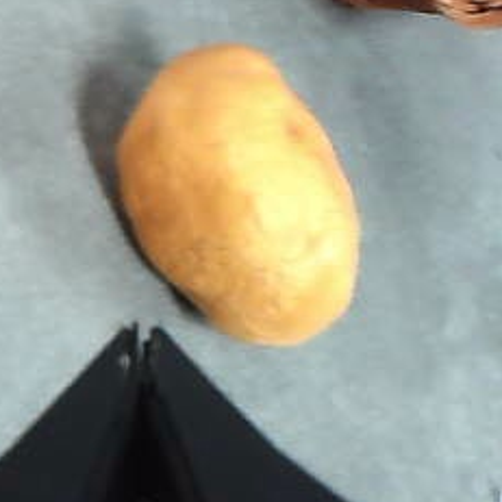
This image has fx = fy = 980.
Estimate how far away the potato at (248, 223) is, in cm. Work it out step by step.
Actual span ≈ 9.1 cm
Endpoints: (167, 61), (307, 340)
Apparent span = √((307 − 167)² + (340 − 61)²) = 312 px
Depth = focal length × actual span ÷ apparent span = 980 × 9.1 ÷ 312 = 28.6 cm
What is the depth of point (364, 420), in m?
0.351
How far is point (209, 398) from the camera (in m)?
0.107
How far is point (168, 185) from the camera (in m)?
0.273
